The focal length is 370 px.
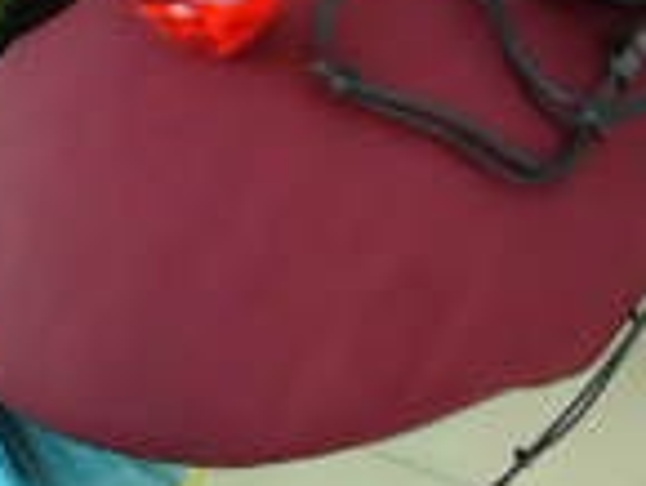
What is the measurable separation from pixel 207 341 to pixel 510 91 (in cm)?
18.6

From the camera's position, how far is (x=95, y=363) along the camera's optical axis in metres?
0.140

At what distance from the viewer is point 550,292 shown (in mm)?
161

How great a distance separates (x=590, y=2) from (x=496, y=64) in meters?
0.125

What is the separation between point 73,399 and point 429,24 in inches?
10.02

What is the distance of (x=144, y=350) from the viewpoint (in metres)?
0.143

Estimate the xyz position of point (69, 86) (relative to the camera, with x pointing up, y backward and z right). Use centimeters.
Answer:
(7.0, -13.8, -12.5)

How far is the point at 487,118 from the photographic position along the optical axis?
159 millimetres

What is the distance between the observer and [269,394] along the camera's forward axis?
0.486ft

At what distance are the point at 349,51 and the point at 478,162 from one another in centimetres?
8.0

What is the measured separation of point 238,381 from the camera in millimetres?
147

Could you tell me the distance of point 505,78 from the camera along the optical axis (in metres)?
0.159

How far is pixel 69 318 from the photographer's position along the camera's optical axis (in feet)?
0.457

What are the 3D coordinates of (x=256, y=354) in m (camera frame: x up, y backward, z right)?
(-0.047, -0.147, -0.028)

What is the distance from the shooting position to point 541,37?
0.165 m

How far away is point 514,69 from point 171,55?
0.577ft

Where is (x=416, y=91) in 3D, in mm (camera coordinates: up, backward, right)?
(70, -156, 44)

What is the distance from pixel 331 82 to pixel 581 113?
0.453ft
